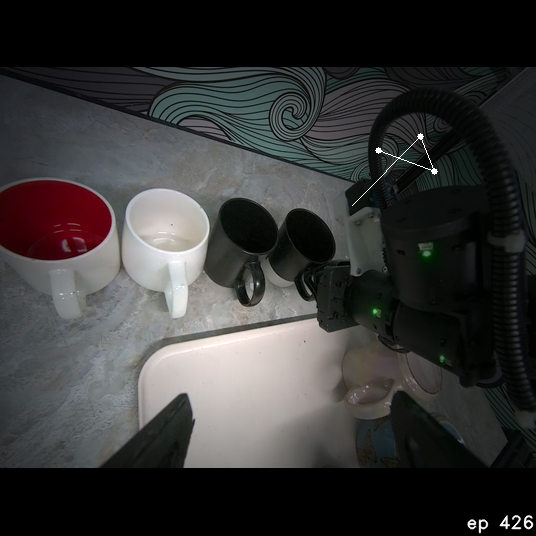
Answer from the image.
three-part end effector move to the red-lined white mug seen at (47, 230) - left by 249 mm / up by 21 mm / forward by 169 mm
